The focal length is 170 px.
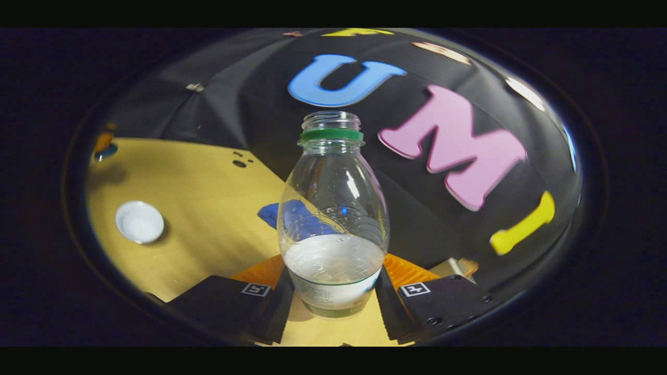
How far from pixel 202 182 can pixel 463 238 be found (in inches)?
28.63

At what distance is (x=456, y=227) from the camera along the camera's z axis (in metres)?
0.384

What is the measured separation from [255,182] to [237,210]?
156 millimetres

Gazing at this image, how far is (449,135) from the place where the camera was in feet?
1.104

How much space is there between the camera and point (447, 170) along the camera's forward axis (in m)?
0.360

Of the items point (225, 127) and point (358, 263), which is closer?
point (358, 263)

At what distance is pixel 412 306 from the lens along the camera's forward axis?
0.054 metres

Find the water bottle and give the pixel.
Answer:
(333,219)

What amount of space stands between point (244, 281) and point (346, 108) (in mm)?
463

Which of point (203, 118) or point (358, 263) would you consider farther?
point (203, 118)

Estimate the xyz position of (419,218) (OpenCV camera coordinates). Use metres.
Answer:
(0.241, 0.086, 0.420)

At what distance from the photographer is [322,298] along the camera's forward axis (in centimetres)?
8.5

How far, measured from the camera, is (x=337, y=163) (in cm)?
8.1

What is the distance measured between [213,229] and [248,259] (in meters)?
0.082

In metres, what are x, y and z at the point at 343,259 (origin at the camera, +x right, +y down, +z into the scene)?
(0.004, 0.040, 0.079)

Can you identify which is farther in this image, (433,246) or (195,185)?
(433,246)

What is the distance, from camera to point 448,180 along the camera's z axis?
36.6 centimetres

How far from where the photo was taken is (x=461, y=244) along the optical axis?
38.7 cm
